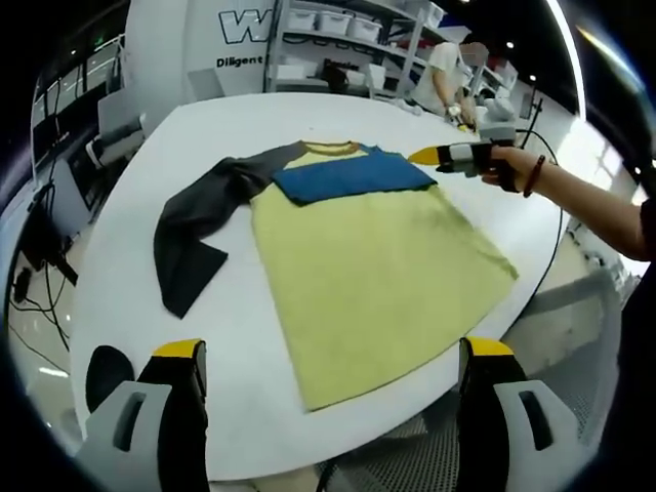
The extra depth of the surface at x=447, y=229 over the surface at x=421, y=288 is 8.3 cm.
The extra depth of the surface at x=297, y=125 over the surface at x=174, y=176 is 21.5 cm.
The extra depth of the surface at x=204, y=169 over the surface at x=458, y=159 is 6.0 cm.
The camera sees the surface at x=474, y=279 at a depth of 25.7 cm.
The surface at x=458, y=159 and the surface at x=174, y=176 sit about 47.7 cm from each other.
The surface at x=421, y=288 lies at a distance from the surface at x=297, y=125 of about 51.2 cm.
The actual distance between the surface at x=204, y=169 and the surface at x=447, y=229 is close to 43.2 cm.
